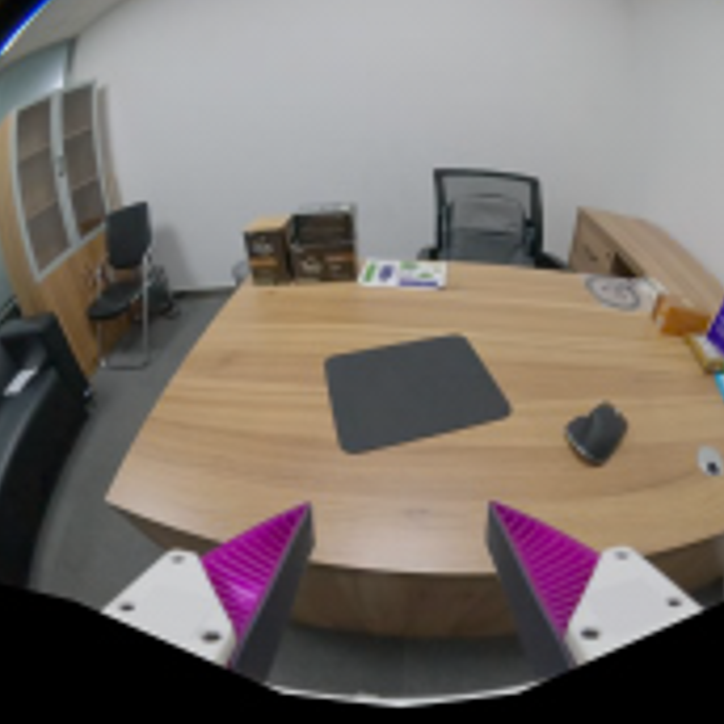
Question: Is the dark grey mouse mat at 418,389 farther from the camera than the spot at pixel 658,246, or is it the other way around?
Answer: the spot at pixel 658,246

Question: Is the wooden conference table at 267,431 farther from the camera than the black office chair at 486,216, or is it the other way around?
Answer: the black office chair

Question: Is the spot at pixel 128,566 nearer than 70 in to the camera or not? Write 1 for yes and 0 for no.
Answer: 1

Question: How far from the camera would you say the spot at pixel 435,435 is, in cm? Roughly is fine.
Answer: about 49 cm

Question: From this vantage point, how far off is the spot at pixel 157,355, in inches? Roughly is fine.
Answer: about 78 in

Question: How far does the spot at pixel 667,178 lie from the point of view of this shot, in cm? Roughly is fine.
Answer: about 112 cm

